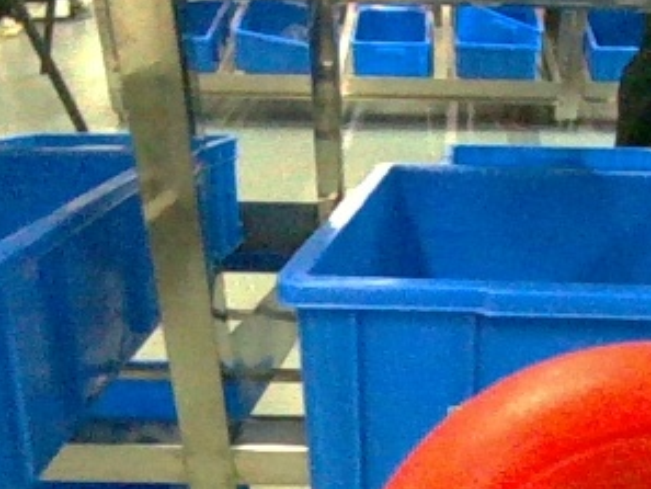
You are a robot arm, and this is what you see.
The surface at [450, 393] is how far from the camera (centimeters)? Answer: 51.4
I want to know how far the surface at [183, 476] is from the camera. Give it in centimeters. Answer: 72.3
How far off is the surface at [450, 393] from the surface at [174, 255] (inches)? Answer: 8.9
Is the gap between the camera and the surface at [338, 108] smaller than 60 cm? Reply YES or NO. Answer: NO
